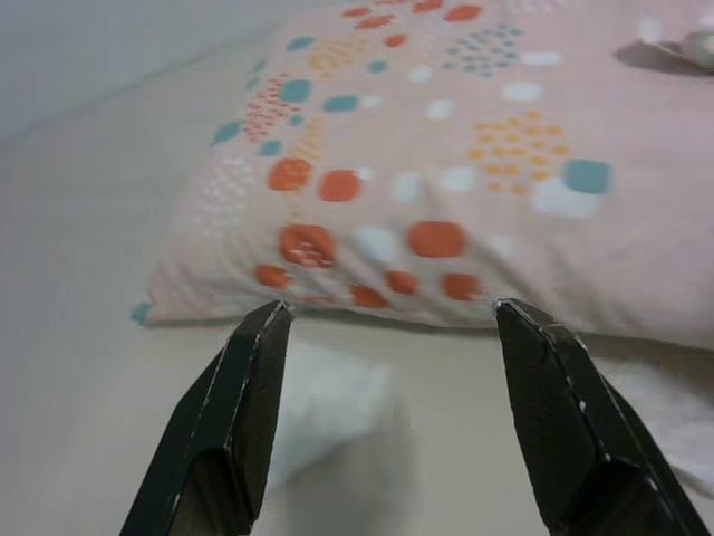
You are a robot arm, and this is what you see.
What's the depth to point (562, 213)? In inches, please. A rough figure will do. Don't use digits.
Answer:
ten inches
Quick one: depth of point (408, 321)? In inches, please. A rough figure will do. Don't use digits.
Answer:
thirteen inches
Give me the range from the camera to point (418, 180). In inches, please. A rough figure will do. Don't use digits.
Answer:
eleven inches
